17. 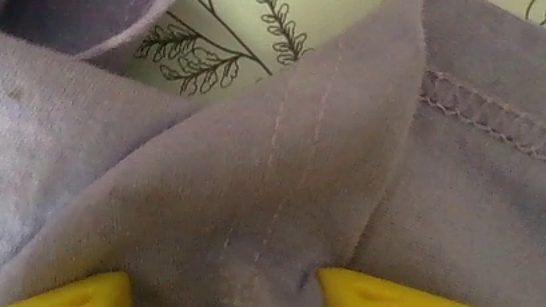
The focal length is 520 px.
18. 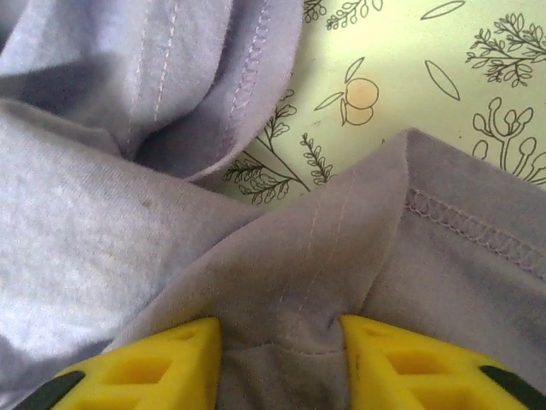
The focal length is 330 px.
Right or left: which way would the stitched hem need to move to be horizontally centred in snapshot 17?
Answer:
left
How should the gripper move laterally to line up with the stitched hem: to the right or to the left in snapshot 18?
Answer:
right
